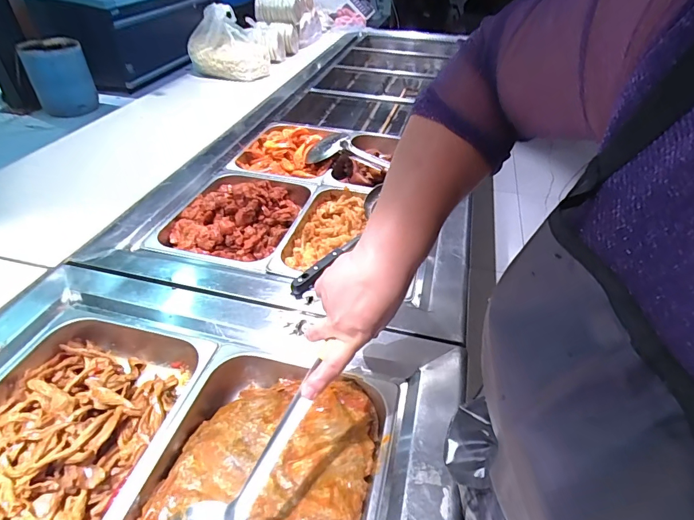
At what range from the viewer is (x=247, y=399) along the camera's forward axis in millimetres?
556

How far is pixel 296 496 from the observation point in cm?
44.9

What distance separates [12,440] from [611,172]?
672 millimetres

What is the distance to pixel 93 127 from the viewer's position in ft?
4.384

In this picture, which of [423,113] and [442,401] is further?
[442,401]

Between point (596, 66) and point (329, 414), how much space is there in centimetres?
46.4

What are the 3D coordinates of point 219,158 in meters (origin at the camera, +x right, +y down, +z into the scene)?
(-0.323, -0.257, 1.033)

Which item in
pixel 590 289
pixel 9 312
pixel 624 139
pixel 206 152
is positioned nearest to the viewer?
pixel 590 289

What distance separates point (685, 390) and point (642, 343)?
0.067 ft

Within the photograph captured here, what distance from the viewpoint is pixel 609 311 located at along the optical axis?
6.99 inches

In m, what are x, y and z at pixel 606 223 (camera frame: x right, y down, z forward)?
(0.130, -0.018, 0.205)

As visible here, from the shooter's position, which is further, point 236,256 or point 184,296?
point 236,256

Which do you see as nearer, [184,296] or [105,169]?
[184,296]

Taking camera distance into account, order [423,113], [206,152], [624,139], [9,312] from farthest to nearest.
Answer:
[206,152] > [9,312] > [423,113] > [624,139]

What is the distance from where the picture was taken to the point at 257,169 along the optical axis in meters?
1.046

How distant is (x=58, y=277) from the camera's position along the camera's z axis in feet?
2.237

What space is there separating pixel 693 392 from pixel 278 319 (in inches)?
20.93

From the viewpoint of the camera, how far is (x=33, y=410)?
541 millimetres

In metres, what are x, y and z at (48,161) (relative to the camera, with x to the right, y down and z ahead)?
(-1.026, -0.337, 1.403)

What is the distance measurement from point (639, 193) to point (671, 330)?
0.068m

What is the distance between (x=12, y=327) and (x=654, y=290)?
2.511ft

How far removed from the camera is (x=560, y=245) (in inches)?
7.77

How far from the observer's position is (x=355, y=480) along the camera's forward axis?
18.83 inches
